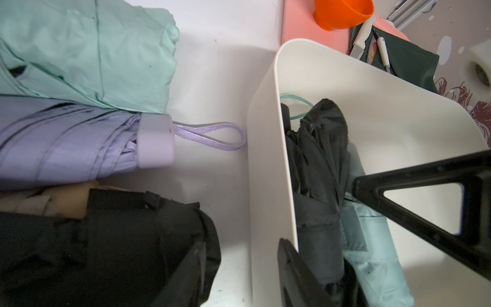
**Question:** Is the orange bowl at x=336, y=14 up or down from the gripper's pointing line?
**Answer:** Up.

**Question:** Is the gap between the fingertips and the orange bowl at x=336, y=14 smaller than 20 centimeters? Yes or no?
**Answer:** No.

